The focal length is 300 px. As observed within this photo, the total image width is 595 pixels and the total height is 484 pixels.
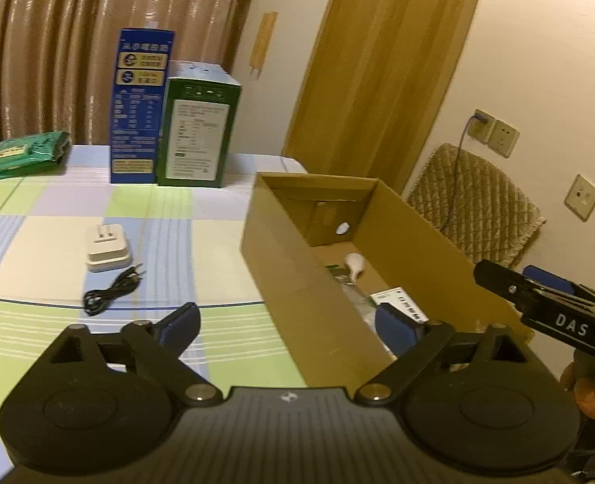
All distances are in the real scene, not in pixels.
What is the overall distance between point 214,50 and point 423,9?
3.074 feet

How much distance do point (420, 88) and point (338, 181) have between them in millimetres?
611

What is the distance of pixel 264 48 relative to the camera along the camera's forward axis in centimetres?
85.7

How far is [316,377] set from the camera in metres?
0.272

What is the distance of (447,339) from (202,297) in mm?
312

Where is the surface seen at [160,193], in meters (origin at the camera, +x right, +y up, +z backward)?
(-0.241, 0.084, -0.481)

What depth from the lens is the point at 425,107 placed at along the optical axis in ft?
2.707

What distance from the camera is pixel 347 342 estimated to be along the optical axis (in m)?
0.223

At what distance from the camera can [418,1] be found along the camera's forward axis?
568 mm

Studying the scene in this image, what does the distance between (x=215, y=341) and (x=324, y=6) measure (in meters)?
0.729

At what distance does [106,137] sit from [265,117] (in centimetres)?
91.1

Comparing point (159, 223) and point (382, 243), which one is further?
point (382, 243)

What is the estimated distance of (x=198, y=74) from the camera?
440 millimetres

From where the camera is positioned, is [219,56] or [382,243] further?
[219,56]

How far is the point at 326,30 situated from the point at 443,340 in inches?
28.26

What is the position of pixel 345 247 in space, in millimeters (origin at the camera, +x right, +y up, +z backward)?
(84, -9, -513)

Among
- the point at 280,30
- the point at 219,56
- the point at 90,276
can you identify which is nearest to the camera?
the point at 90,276

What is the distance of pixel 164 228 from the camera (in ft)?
1.370

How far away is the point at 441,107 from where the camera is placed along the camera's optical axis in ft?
2.763

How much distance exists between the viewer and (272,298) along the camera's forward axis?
0.341m

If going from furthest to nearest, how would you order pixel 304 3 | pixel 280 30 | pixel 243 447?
pixel 280 30 > pixel 304 3 > pixel 243 447

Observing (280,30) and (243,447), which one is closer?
(243,447)

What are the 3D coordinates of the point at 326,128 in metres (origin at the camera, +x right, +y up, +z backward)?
(0.078, 0.302, -0.750)
